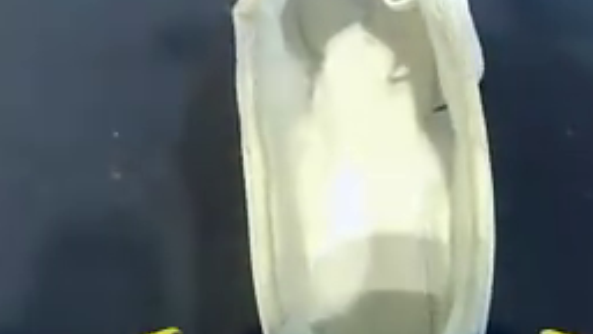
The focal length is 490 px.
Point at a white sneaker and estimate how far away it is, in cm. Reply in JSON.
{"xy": [357, 168], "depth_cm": 22.2}
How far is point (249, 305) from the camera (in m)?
0.21
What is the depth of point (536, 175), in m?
0.23
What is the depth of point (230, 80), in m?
0.26
